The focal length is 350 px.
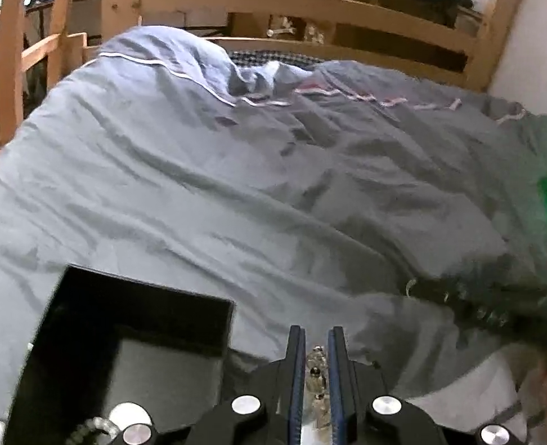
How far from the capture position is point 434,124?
55.2cm

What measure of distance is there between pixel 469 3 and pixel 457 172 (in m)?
0.828

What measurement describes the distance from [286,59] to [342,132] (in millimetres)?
437

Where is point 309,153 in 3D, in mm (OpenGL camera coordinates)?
(43, 85, -422)

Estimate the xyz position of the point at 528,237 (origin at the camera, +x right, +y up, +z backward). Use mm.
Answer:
(339, -12, -374)

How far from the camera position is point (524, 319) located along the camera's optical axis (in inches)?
5.86

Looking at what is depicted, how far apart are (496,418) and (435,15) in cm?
110.3

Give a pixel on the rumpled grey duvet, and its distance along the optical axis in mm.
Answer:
[220,198], 338 mm

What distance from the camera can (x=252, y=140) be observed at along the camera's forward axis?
0.444 metres

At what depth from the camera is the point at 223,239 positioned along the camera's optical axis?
0.313 m

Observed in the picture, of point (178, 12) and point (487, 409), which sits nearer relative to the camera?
point (487, 409)

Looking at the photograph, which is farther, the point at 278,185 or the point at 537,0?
the point at 537,0

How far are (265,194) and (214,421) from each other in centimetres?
29.6

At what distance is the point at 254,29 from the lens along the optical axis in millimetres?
1680

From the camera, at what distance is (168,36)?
1.763 feet

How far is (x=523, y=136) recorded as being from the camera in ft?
1.975

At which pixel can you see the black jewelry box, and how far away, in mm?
(152, 311), 218 mm

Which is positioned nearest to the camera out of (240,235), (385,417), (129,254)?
(385,417)

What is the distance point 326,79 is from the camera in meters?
0.608

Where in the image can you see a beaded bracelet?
(77, 438)
